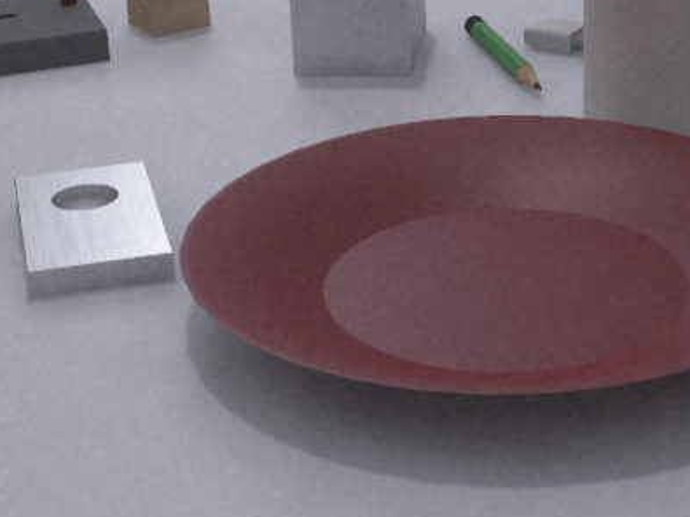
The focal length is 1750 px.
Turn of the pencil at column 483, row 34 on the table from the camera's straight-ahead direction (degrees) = 12
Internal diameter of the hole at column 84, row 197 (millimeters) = 23
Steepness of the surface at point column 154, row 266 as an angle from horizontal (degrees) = 89
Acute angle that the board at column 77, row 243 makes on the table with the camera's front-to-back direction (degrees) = 11
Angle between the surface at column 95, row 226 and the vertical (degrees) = 90
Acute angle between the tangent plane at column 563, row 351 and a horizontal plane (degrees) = 0
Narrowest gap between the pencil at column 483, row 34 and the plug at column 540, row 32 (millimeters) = 10
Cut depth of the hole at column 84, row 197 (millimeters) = 5
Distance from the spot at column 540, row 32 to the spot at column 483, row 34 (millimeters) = 25
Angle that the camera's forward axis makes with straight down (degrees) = 65
